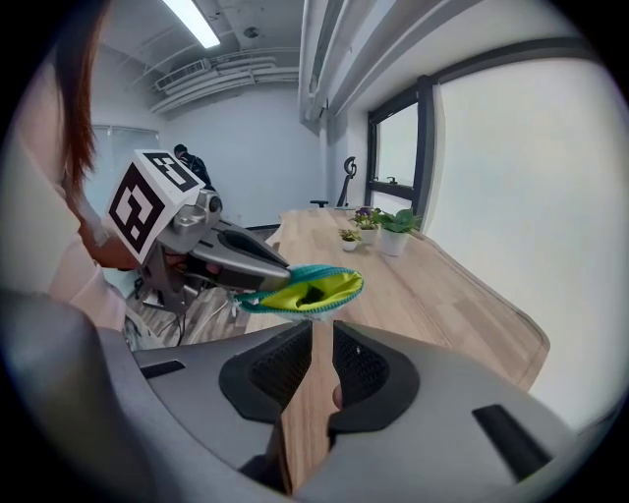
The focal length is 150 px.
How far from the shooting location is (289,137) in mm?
2259

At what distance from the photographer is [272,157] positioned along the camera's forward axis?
2.389m

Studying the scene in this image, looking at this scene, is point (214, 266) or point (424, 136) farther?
point (424, 136)

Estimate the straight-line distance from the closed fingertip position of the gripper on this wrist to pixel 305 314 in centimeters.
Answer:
5.7

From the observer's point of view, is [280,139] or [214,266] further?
[280,139]

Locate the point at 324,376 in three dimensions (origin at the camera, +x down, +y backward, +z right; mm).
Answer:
(200, -192, 6)

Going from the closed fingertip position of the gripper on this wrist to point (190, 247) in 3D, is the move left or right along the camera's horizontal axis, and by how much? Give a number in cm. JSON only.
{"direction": "left", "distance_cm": 9.7}

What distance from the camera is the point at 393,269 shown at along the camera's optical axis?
0.442 m

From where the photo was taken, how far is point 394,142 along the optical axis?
1.196 metres

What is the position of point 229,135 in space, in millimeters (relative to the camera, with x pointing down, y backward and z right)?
(-2122, -2063, -1682)

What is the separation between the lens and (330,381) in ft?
0.606

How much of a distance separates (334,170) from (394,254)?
2254 millimetres

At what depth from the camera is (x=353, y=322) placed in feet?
0.930

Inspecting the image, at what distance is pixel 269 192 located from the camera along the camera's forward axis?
2665mm

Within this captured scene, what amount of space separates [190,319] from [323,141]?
9.663 feet

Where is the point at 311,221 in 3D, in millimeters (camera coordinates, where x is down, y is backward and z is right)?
(-181, -919, -62)

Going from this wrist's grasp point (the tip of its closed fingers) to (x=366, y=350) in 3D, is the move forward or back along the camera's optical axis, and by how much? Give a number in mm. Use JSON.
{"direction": "back", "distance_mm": 37}

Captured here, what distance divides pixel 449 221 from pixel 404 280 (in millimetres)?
809

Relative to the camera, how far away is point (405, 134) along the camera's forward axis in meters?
1.002

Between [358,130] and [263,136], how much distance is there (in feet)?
5.736

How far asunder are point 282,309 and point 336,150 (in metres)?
2.534

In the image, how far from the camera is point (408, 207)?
114.3 cm

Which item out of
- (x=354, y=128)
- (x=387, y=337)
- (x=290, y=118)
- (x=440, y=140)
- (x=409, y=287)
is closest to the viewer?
(x=387, y=337)

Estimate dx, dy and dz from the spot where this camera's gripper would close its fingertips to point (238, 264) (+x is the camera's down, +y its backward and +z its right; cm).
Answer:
(-4.0, -1.4, -6.6)

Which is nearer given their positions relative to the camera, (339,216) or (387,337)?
(387,337)

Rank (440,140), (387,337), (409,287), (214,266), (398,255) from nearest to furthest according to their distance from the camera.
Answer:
(387,337) → (214,266) → (409,287) → (398,255) → (440,140)

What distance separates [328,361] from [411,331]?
0.173 meters
